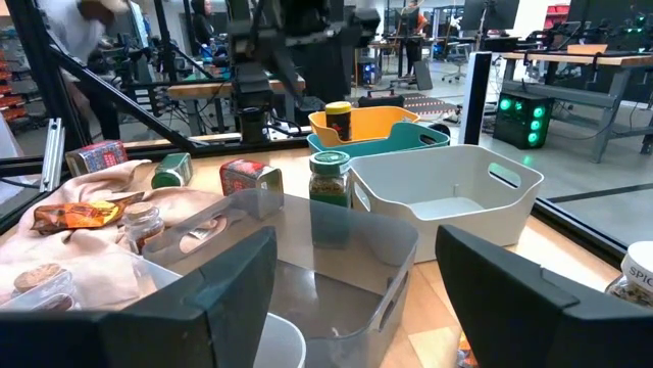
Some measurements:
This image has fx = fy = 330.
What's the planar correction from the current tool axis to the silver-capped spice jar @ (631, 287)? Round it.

right by 17 cm and down by 7 cm

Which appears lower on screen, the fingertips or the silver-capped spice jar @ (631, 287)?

the silver-capped spice jar @ (631, 287)

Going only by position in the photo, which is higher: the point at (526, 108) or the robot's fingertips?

the point at (526, 108)

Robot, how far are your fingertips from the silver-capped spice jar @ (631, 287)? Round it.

19 cm

